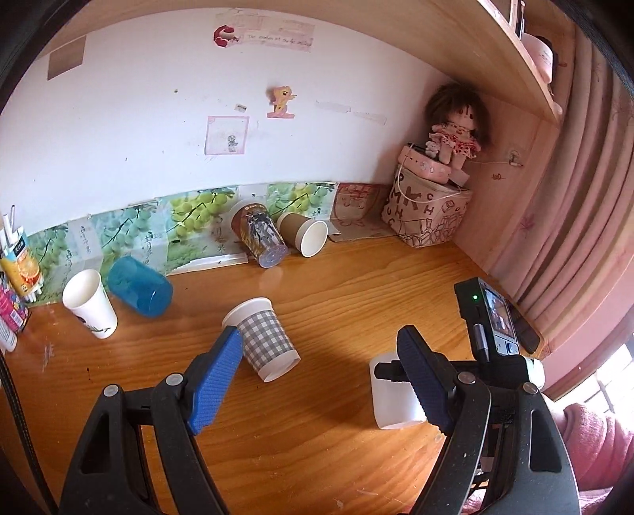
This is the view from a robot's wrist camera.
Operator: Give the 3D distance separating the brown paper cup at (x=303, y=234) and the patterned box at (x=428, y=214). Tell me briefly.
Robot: About 0.299 m apart.
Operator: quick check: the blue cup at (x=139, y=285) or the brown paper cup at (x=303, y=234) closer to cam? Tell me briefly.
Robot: the blue cup
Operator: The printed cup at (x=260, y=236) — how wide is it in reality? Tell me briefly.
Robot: Approximately 0.066 m.
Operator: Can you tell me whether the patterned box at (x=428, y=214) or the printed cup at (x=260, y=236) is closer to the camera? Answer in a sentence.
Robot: Pretty sure it's the printed cup.
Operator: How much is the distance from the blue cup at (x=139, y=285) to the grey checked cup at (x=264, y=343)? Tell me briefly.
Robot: approx 0.205 m
